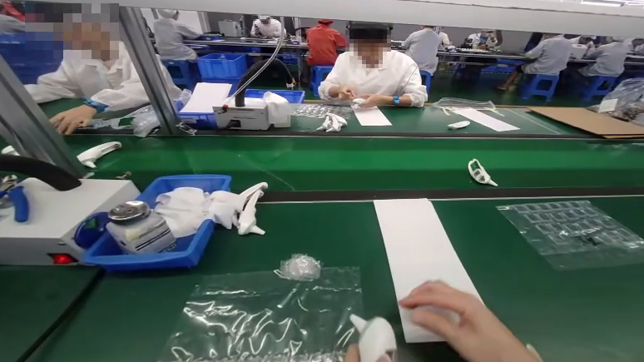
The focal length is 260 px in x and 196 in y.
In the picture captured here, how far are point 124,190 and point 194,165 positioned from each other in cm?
53.6

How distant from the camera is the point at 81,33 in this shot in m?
0.932

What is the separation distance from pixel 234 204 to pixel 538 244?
564 millimetres

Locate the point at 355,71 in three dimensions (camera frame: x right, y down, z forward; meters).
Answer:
(0.148, -0.667, 1.086)

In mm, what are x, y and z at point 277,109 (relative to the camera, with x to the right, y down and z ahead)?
(-145, -303, 823)

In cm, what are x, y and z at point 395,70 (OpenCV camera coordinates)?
(32.1, -63.7, 100.1)

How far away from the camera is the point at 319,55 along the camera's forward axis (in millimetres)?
2869

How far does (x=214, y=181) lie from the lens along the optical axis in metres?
0.574

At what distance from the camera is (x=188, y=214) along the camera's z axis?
0.534 m

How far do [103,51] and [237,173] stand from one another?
2.596ft

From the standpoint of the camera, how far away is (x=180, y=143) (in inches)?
35.17

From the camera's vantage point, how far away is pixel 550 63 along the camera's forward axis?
9.771 feet

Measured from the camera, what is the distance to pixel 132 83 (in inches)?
39.41

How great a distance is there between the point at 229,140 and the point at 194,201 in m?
0.441

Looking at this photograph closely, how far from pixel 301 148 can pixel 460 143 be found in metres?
0.651

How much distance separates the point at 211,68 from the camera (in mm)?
2922

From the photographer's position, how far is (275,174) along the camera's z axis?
106.3cm
